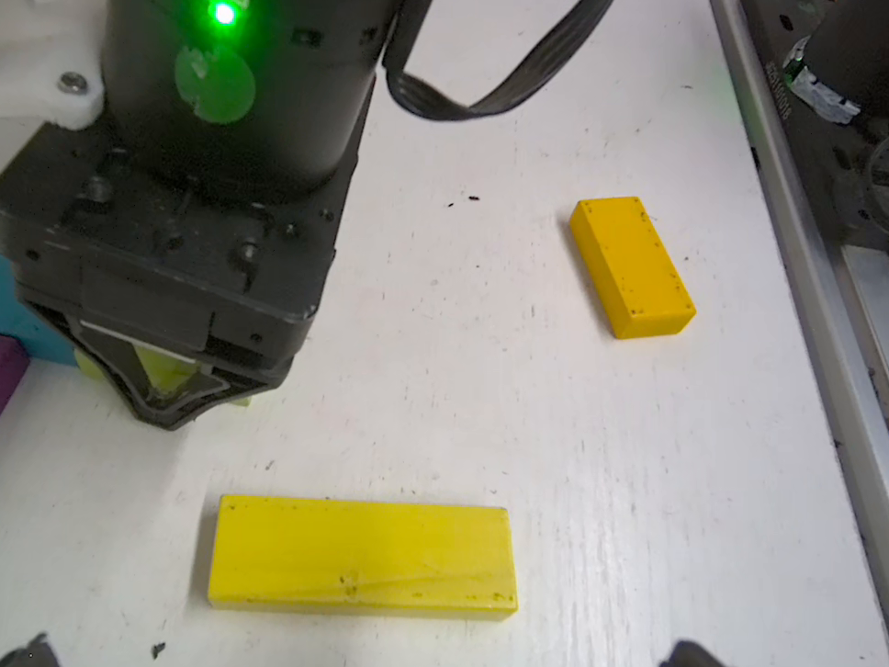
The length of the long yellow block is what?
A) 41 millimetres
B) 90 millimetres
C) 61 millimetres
B)
